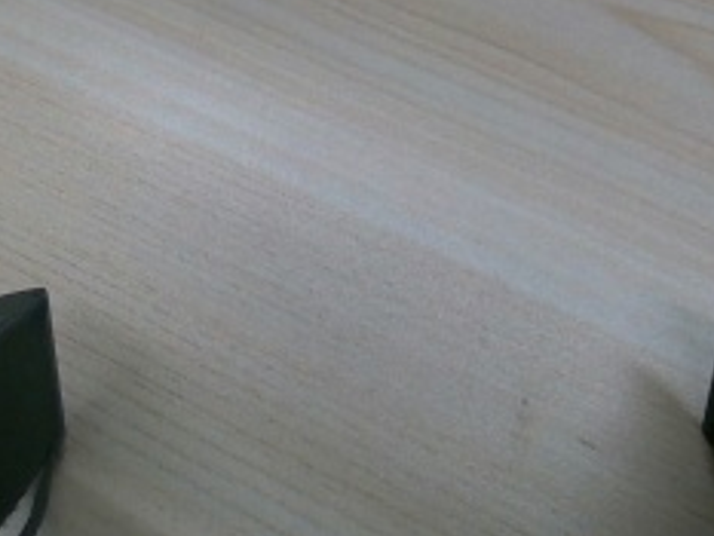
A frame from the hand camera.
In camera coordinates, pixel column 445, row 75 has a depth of 5.1 inches.
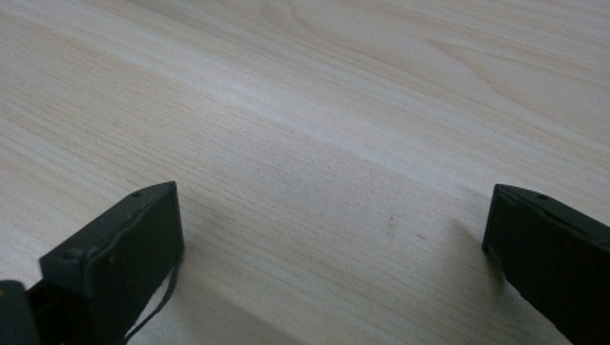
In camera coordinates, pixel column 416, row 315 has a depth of 3.5 inches.
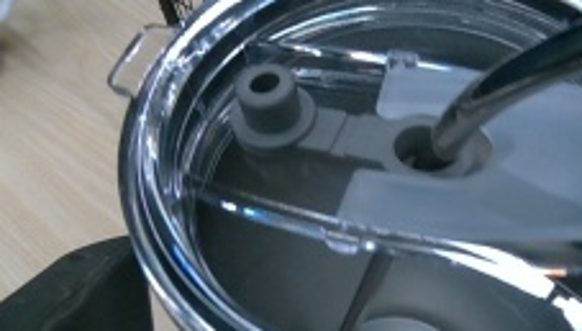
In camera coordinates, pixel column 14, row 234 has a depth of 11.3 inches.
